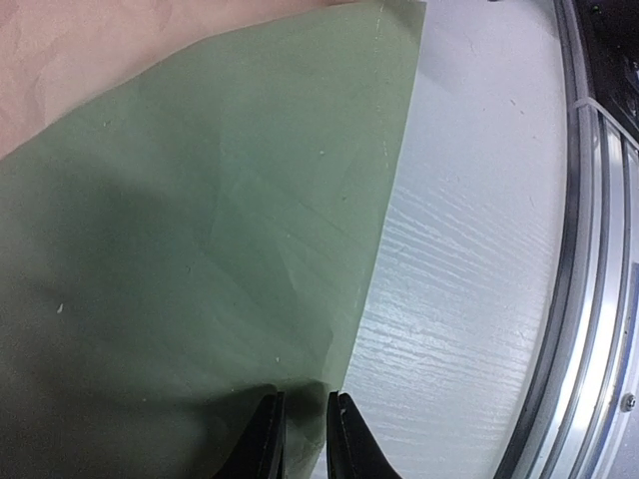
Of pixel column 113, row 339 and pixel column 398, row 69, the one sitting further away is pixel column 398, row 69.
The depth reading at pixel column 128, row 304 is 9.0cm.
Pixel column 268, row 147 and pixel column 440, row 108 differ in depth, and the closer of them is pixel column 268, row 147.
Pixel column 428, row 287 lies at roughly 12.0cm from the camera.
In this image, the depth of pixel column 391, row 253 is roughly 11.9cm.
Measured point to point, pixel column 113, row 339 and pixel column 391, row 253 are 9.7cm apart.
